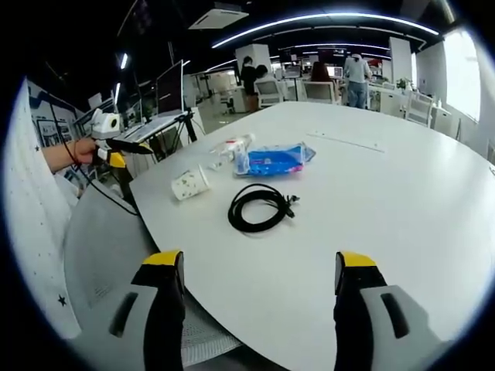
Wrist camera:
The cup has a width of 5.7 cm.
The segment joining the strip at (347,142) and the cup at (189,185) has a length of 48.9 cm.
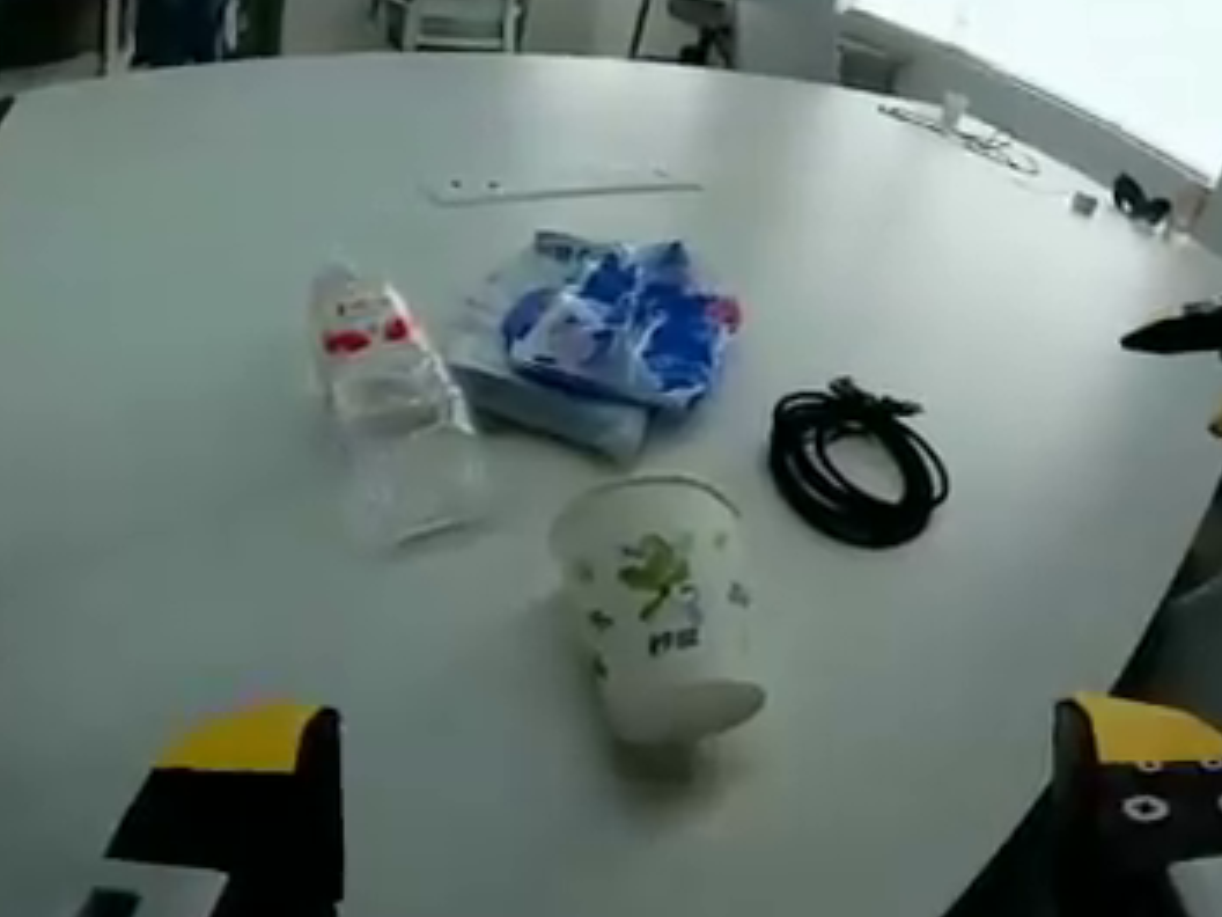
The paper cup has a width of 6.2 cm.
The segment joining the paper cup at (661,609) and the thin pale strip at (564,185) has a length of 50.9 cm.
